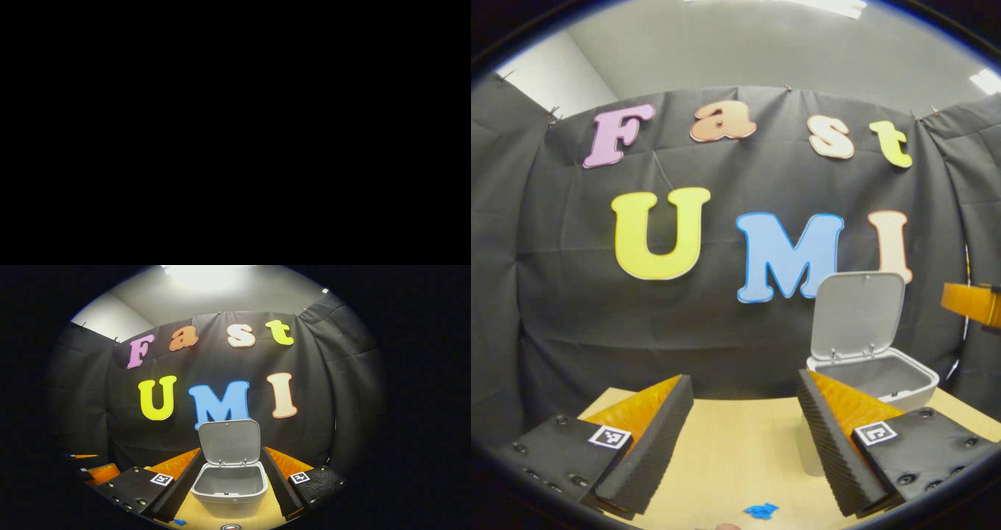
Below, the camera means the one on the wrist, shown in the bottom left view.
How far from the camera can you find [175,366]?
0.64 m

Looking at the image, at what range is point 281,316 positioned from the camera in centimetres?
71.3

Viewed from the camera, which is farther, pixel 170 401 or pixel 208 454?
pixel 170 401

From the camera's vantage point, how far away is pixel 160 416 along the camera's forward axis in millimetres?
592

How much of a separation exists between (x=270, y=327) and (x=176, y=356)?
72.3 cm

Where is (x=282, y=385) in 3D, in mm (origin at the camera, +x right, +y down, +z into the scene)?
(298, -105, 666)

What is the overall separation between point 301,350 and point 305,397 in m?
0.40

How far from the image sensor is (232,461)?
1.182 ft

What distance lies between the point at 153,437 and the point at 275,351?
40.86 inches

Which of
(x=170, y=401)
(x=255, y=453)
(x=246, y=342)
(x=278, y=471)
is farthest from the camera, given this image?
(x=246, y=342)

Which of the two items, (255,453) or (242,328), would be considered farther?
(242,328)

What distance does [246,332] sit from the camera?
2.287 feet

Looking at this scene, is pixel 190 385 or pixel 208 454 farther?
pixel 190 385

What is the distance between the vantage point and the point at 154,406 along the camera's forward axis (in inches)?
23.47

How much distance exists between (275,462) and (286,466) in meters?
0.01

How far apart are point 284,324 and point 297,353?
0.34 metres

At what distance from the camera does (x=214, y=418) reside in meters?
0.63

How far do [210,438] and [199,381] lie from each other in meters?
0.42

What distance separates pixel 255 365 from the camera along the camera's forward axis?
673mm

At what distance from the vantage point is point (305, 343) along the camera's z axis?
686 millimetres

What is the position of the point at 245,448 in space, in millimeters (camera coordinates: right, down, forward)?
(36, 181, 354)

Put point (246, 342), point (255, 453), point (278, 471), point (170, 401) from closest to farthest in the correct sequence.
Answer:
1. point (278, 471)
2. point (255, 453)
3. point (170, 401)
4. point (246, 342)

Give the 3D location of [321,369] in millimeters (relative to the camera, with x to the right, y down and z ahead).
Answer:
(626, -252, 639)
